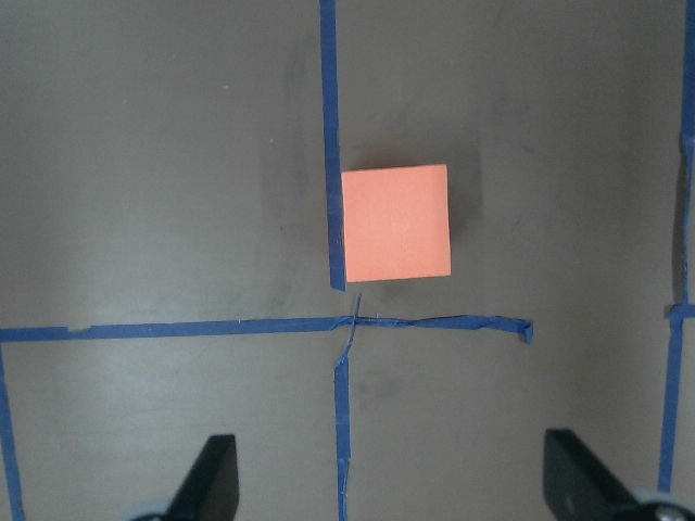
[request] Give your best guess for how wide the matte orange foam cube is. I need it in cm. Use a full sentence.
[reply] The real-world width of the matte orange foam cube is close to 5.7 cm.
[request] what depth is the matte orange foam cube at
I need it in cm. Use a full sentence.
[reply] Seen from the camera, the matte orange foam cube lies at a depth of 28.0 cm.
